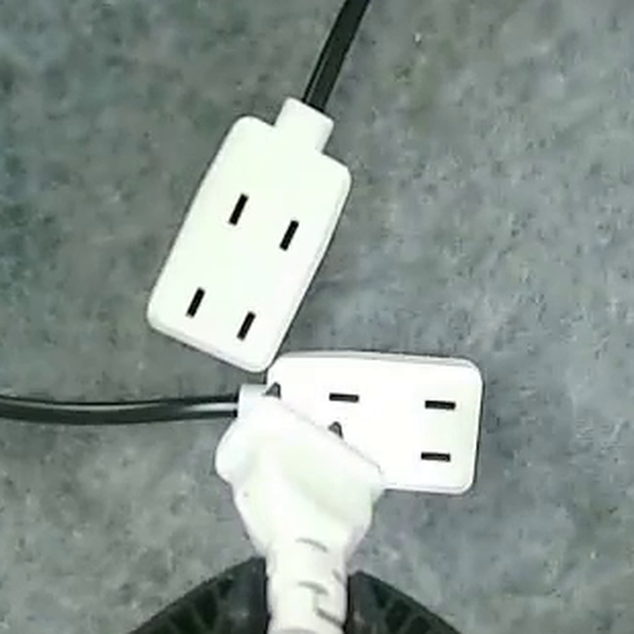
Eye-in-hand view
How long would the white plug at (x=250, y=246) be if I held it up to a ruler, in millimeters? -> The estimate for the length of the white plug at (x=250, y=246) is 56 mm.
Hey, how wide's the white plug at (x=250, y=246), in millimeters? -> To grasp the white plug at (x=250, y=246), the gripper must open about 29 mm.
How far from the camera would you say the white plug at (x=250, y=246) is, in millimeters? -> From where the picture was taken, the white plug at (x=250, y=246) is about 197 mm away.
